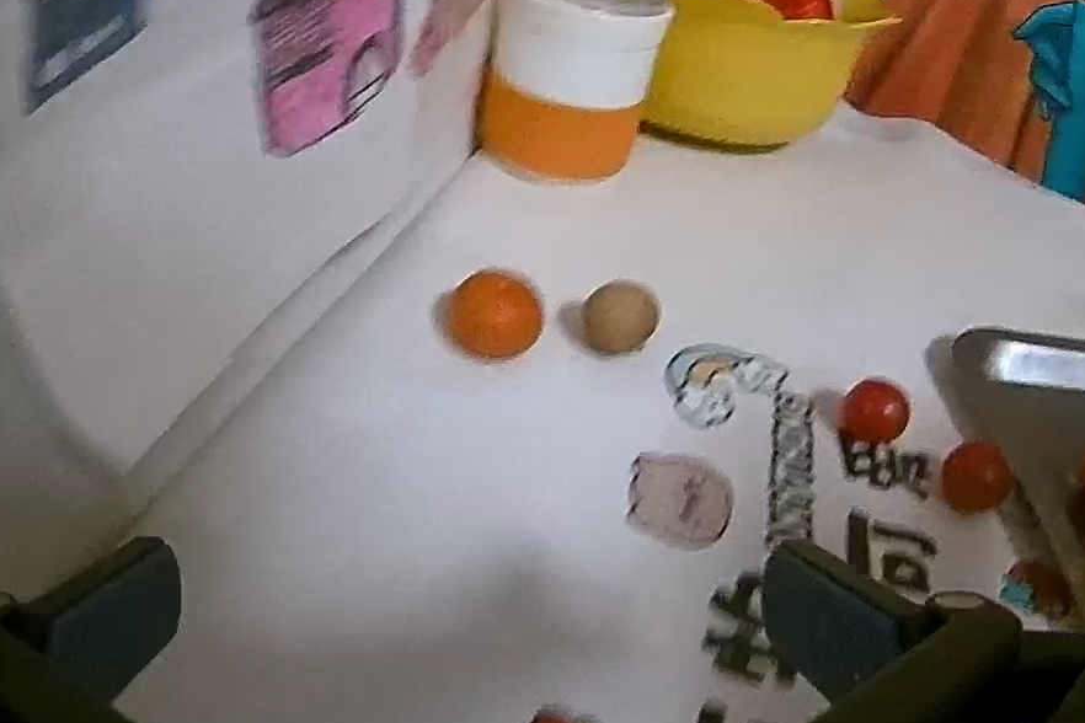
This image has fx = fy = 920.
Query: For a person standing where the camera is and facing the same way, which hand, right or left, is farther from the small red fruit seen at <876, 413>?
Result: left
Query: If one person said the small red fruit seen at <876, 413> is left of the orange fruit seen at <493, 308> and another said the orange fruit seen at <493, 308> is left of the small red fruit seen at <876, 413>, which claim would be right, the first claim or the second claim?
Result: the second claim
